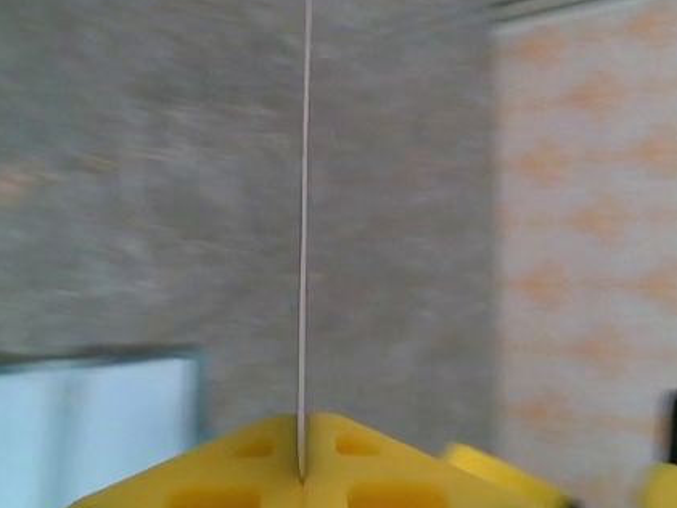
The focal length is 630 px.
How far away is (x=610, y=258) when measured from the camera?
0.693m

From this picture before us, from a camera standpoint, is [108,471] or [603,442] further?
[603,442]

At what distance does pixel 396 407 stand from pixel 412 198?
6.66 inches

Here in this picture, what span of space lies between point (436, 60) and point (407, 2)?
6.7cm

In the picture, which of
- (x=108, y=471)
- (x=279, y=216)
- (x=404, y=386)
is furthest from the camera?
(x=404, y=386)

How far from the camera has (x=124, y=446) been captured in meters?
0.274

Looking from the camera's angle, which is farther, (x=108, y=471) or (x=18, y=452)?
(x=108, y=471)

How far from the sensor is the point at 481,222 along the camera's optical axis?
2.189ft

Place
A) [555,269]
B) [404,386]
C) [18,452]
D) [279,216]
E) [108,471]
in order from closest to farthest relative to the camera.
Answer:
[18,452] < [108,471] < [279,216] < [404,386] < [555,269]

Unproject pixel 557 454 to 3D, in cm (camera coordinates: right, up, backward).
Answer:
(22.9, -21.0, -69.5)

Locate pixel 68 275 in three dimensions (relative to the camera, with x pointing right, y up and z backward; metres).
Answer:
(-0.114, -0.009, -0.260)

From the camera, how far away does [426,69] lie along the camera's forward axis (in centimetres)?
56.3

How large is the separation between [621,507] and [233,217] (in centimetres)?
53.4

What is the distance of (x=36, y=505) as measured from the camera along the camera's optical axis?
0.784 ft

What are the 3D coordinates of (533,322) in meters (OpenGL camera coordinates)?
(0.216, -0.075, -0.727)

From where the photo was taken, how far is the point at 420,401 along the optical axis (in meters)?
0.541

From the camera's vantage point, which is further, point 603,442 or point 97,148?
point 603,442

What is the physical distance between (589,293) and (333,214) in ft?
1.270

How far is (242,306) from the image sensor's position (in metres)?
0.353

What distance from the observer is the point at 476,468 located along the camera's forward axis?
26.0cm

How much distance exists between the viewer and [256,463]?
0.076 metres

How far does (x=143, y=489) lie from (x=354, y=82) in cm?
41.7

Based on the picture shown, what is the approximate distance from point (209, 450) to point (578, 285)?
0.685 meters
